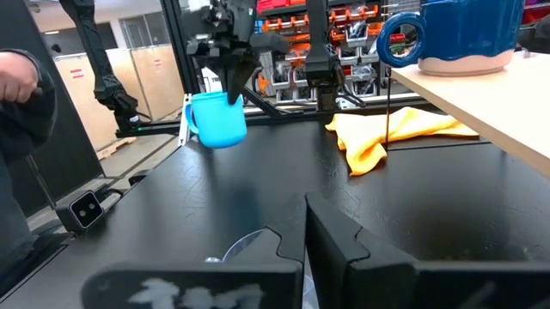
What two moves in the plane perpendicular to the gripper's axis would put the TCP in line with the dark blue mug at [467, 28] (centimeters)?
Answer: Right: 20.7 cm and up: 8.0 cm.
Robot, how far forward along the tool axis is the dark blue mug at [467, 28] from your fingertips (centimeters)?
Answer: 25.0 cm.
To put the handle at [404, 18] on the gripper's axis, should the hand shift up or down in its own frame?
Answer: Up.
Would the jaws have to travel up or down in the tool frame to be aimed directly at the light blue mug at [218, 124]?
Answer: Down.
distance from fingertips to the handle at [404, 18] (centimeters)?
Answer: 34.2 cm.
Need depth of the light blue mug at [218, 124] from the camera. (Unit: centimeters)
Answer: 45.4 cm.
